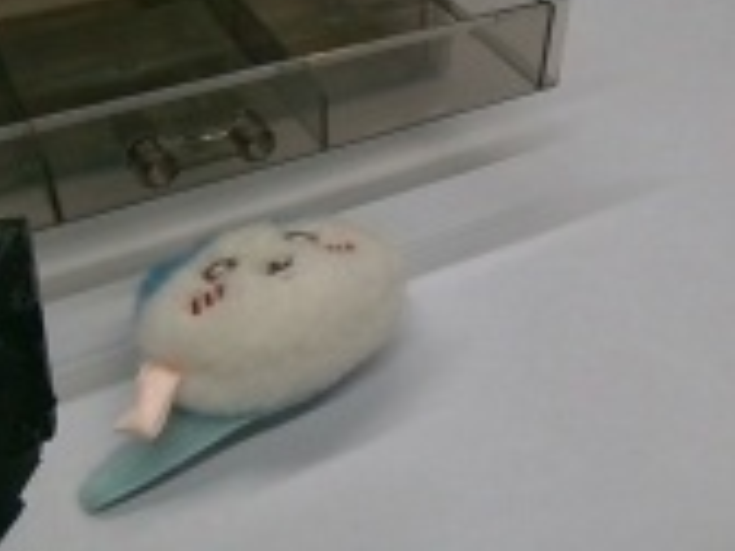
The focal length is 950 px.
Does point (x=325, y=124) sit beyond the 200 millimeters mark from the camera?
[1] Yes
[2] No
1
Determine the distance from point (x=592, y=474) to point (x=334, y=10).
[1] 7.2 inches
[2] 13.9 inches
1
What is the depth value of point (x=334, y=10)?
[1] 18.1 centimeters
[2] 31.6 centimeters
2
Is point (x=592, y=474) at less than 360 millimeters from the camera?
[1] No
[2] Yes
2
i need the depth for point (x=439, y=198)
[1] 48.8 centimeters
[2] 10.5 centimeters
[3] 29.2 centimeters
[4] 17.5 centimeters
3
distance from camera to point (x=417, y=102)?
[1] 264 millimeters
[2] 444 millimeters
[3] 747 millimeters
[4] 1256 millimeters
1
